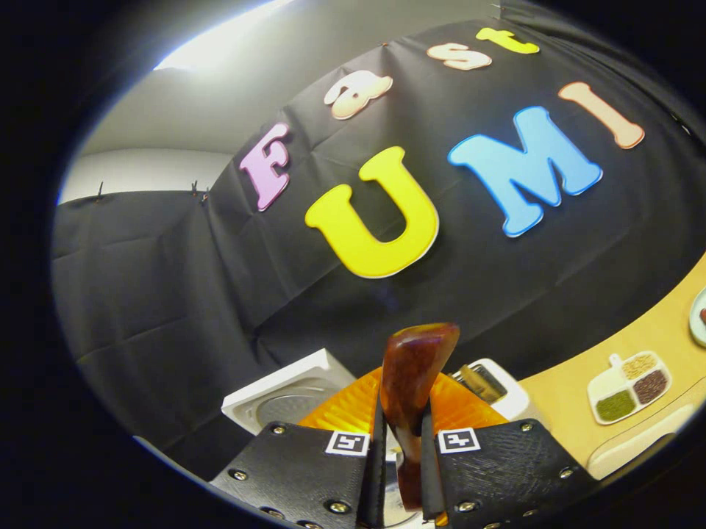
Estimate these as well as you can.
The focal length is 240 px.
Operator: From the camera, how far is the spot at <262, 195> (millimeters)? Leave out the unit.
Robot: 807
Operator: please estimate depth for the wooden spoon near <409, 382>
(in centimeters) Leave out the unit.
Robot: 7.6
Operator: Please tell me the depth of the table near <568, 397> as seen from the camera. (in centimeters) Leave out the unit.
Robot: 23.0
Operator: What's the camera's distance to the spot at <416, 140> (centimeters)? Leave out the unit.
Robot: 51.9
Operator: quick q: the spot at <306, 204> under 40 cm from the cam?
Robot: No
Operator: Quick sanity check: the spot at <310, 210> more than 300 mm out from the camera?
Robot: Yes
